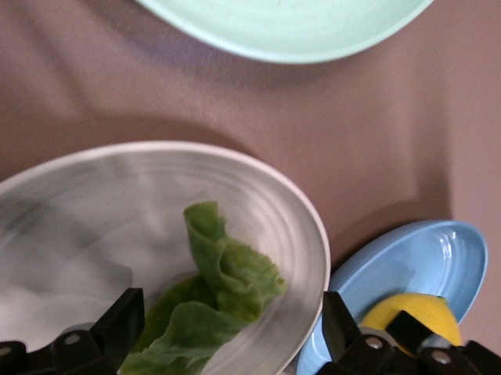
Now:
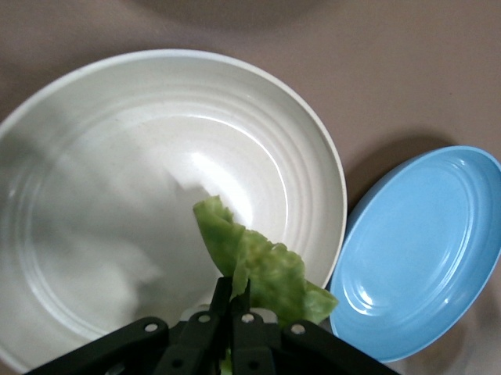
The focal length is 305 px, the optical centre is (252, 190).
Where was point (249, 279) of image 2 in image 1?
moved
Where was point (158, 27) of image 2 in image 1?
[160, 76]
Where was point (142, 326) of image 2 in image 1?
on the gripper
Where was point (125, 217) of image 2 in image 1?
[96, 274]
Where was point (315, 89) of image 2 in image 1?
[321, 151]
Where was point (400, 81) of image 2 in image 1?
[407, 148]
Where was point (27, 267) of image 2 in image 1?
out of view
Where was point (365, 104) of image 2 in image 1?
[368, 168]
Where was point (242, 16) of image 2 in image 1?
[257, 71]
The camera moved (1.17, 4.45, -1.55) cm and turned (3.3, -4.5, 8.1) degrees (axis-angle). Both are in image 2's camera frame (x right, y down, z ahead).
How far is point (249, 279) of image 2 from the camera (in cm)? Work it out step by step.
Match in image 1: it moved, so can't triangulate
Estimated depth ≈ 14.4 cm
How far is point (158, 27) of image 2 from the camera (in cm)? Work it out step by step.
Match in image 1: (160, 76)
Lens distortion: small
Corrected for the turn = (160, 76) rotated by (-3.3, 4.5, -8.1) degrees = (174, 110)
Disparity in y = 110 - 27 = 83 px
Pixels from centre = 110 - 190 = -80 px
Depth = (focal length * move down - pixels from centre * move ahead) / disparity = (305 * 4.45 - (-80) * (-1.55)) / 83 = (1357.25 - 124) / 83 = 1233.25 / 83 = 14.9 cm
